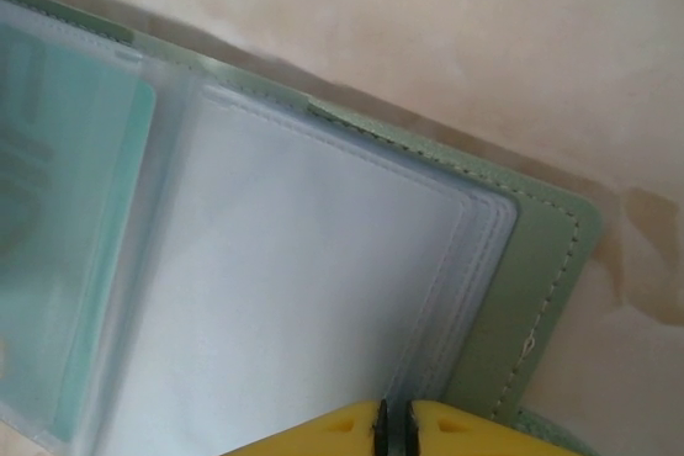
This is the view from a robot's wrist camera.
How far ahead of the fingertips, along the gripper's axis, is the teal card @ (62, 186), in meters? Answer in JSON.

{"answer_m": 0.031}

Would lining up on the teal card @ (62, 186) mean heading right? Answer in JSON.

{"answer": false}

